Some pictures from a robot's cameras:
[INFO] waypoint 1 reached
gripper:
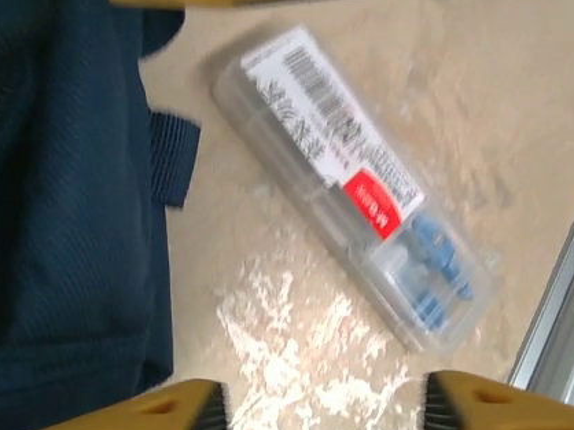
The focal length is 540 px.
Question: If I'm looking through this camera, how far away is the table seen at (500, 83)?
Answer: Its depth is about 24.6 cm.

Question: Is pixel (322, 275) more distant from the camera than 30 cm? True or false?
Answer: false

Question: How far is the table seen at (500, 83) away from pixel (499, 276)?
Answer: Looks like 9.2 cm.

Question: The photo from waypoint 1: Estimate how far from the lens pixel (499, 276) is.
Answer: Maybe 22.4 cm.

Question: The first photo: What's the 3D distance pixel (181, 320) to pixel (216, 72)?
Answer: The distance is about 8.4 cm.

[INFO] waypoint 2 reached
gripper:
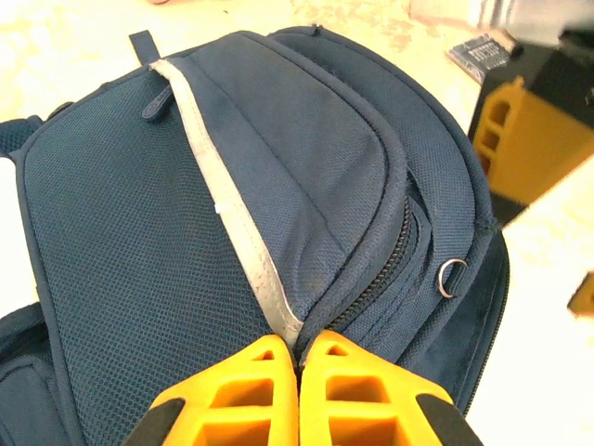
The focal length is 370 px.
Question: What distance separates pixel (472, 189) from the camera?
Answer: The camera is 12.4 cm from pixel (472, 189).

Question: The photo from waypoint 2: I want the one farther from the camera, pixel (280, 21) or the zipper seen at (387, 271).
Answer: My answer is pixel (280, 21).

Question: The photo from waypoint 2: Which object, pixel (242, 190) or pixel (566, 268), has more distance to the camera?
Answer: Pixel (566, 268), by depth.

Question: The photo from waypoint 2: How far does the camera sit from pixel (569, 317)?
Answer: Its depth is about 26.7 cm.

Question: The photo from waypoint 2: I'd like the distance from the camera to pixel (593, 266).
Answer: Around 28.4 cm.

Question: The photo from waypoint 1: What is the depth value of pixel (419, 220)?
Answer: Estimated at 19.3 cm.

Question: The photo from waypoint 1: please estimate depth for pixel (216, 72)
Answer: 18.6 cm from the camera.

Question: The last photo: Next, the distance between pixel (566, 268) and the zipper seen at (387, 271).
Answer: I get 26.0 cm.

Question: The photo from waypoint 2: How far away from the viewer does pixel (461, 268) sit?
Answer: About 11.7 cm from the camera.

